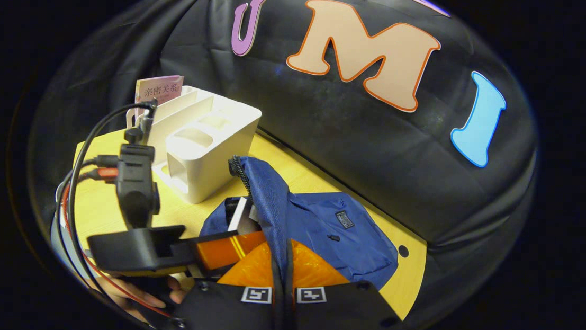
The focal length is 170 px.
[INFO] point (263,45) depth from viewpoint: 0.403 m
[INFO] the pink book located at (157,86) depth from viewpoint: 0.312 m
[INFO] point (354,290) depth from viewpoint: 0.061 m
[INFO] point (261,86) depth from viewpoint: 0.509 m
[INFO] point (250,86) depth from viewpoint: 0.526 m
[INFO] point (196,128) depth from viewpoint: 0.306 m
